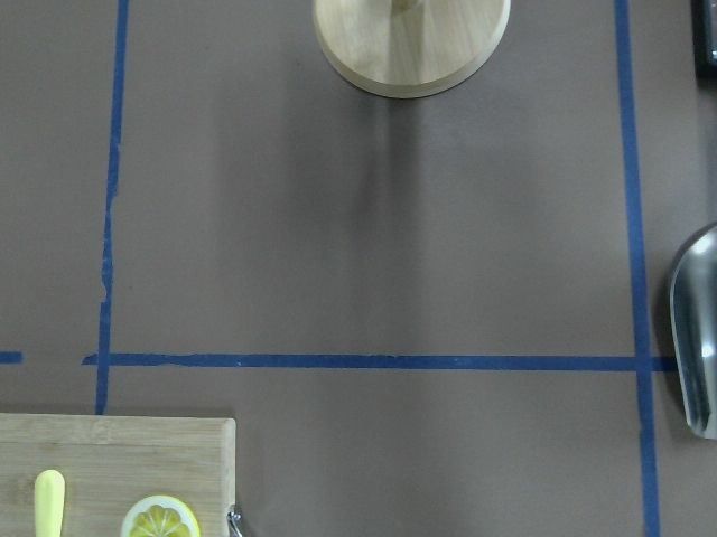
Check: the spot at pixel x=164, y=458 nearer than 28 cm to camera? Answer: no
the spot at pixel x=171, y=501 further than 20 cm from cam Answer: yes
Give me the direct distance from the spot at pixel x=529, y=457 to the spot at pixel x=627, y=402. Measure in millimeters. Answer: 77 mm
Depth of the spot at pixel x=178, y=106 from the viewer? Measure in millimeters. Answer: 426 mm
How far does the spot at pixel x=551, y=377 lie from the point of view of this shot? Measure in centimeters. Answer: 36.4 cm
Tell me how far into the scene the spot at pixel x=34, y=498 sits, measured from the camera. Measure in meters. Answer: 0.390 m
